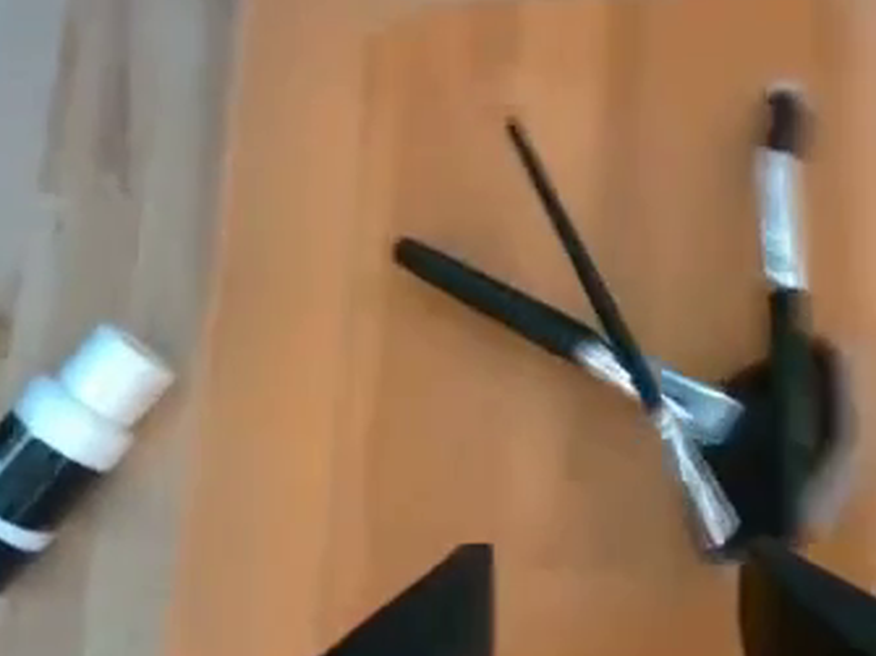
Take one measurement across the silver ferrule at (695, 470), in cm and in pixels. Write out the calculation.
Real size ≈ 4.0 cm
Opposite edges: (676, 417), (724, 548)
Size in pixels = √((724 - 676)² + (548 - 417)²) = 140 px
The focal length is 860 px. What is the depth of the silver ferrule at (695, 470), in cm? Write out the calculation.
Distance from the camera = focal length × real size / size in pixels = 860 × 4.0 / 140 = 24.6 cm
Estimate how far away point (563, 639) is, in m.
0.249
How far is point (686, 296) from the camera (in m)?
0.266
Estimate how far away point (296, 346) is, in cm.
27.9
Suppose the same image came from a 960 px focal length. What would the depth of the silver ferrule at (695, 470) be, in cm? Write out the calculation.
Distance from the camera = focal length × real size / size in pixels = 960 × 4.0 / 140 = 27.4 cm
